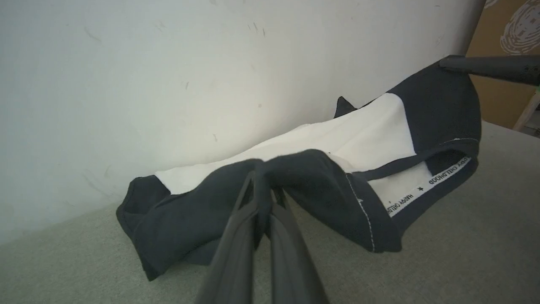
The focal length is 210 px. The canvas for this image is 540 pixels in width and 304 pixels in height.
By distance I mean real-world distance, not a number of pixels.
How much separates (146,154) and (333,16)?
1.681 feet

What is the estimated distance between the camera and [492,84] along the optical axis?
70.7 centimetres

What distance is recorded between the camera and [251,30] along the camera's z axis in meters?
0.407

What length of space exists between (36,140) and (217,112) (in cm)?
30.5

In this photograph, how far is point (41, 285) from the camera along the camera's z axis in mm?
202

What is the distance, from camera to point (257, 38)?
420 millimetres

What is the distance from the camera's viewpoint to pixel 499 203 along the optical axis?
23.8 cm

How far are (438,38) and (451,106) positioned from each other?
28.15 inches

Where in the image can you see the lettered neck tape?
(422,186)

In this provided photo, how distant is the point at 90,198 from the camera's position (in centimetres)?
40.5

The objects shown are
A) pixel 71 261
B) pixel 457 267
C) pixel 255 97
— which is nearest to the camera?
pixel 457 267

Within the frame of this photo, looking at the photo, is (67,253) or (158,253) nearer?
(158,253)

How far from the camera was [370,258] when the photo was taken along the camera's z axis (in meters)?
0.198

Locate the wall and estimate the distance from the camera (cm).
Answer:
(168, 63), 36.7 cm

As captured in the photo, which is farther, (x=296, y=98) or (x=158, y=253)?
(x=296, y=98)

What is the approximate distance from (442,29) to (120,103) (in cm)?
98.2

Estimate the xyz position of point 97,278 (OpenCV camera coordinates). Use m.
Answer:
(-0.175, 0.135, 0.204)

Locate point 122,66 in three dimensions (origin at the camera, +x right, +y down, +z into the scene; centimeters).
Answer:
(-24.2, -13.4, 33.6)

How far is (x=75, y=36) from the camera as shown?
292 millimetres
